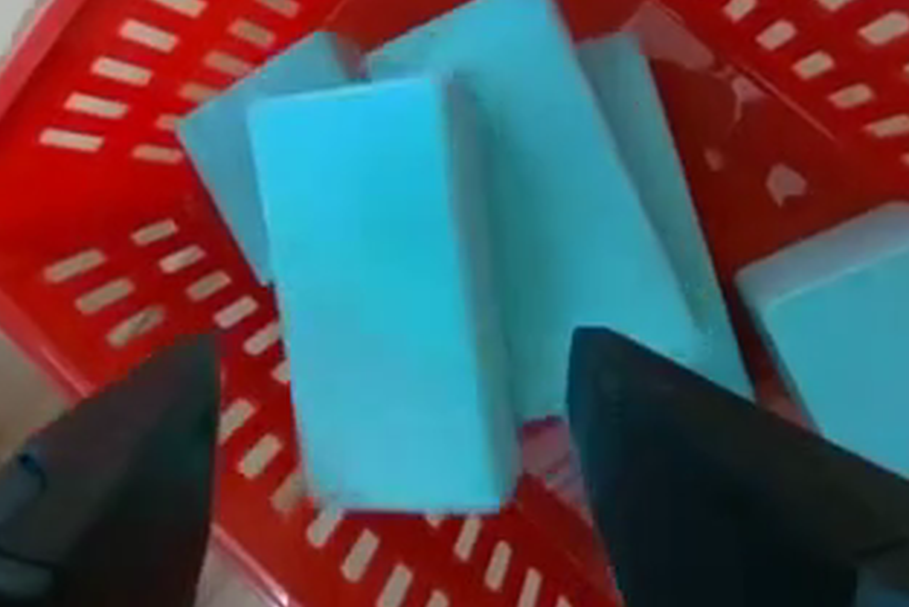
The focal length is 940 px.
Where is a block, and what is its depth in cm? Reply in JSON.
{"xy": [367, 152], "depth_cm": 11.5}
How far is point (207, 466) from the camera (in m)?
0.095
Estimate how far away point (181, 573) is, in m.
0.084
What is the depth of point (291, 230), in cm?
12.0
